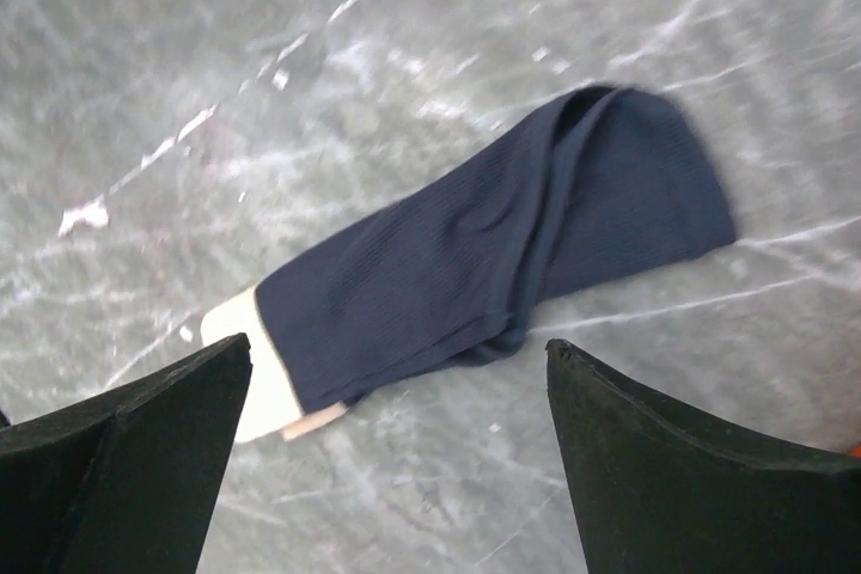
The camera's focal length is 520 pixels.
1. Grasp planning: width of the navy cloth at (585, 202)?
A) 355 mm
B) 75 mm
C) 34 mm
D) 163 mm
B
